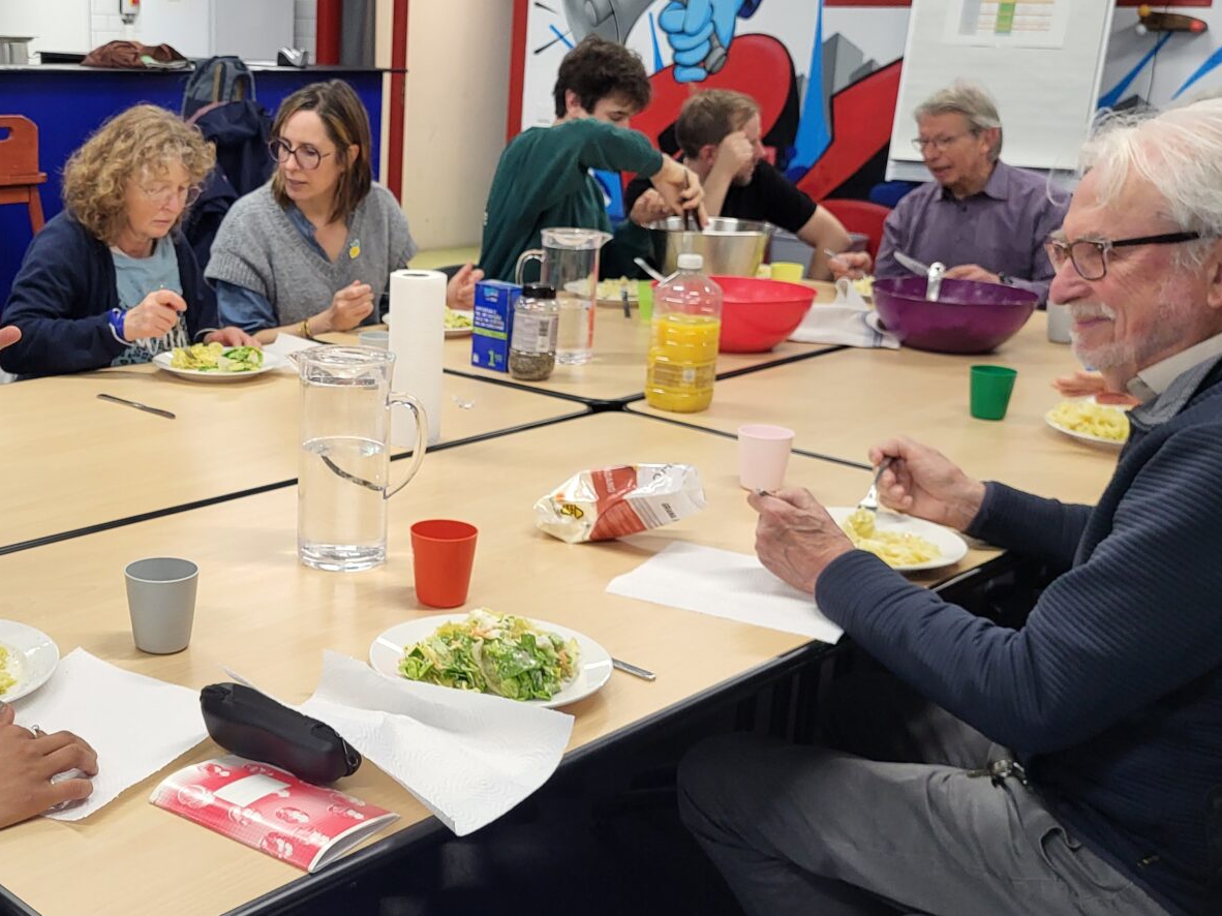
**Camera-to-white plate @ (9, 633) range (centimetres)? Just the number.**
202

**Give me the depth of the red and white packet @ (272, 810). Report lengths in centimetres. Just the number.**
169

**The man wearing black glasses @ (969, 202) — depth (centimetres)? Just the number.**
476

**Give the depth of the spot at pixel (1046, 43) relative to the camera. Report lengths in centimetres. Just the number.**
612

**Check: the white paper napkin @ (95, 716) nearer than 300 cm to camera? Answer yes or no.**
yes

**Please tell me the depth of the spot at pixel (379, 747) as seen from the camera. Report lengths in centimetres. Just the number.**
177

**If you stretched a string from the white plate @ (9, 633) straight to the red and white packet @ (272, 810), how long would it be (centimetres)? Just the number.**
44

